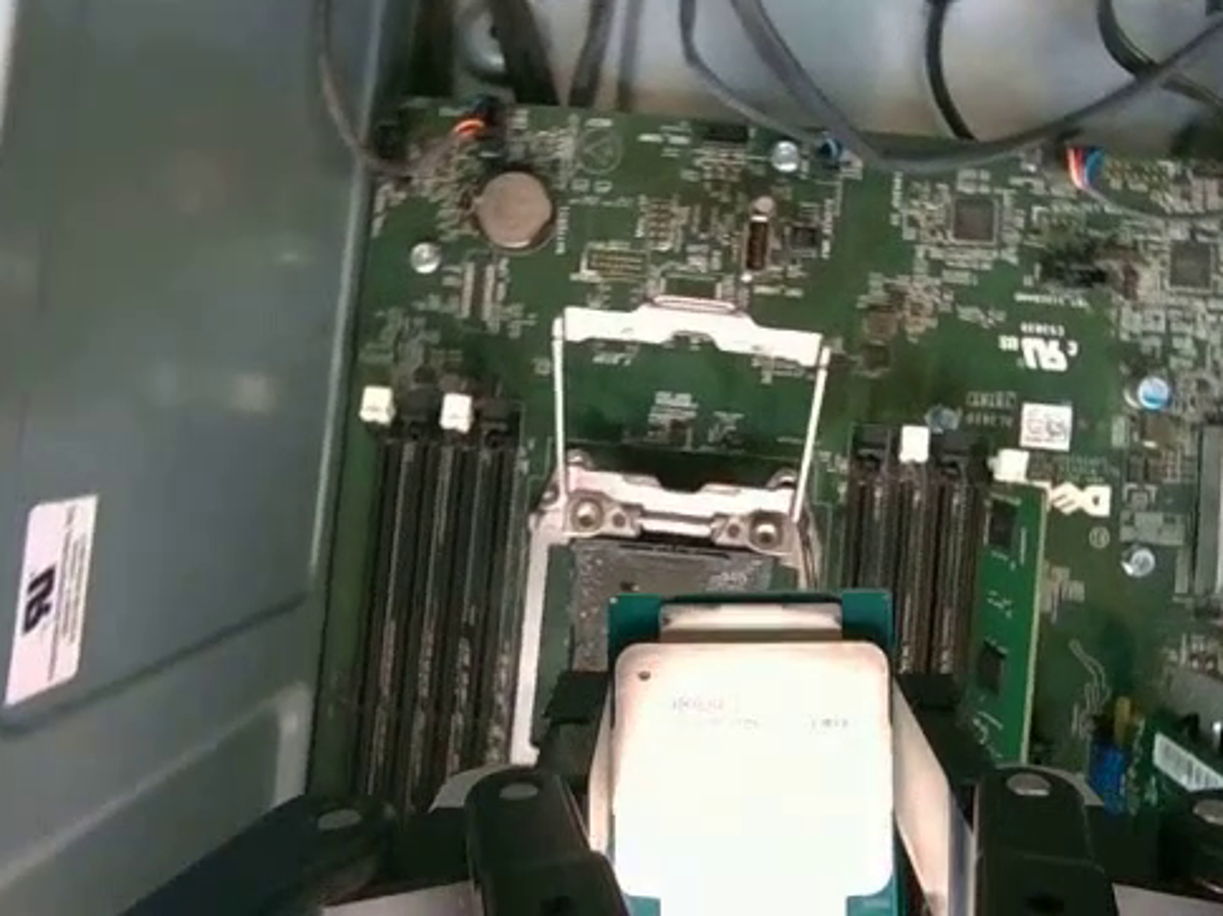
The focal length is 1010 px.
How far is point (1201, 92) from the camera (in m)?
0.261
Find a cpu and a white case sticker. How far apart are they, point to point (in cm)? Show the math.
Cpu: at (742, 755), depth ≈ 15.3 cm
White case sticker: at (49, 596), depth ≈ 15.6 cm
Difference across the image ≈ 11.1 cm
Depth difference = 15.6 - 15.3 = 0.3 cm
Total distance = sqrt(difference across the image^2 + depth difference^2) = sqrt(11.1^2 + 0.3^2) = 11.1 cm
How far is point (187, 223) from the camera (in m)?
0.188
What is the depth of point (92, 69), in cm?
15.5
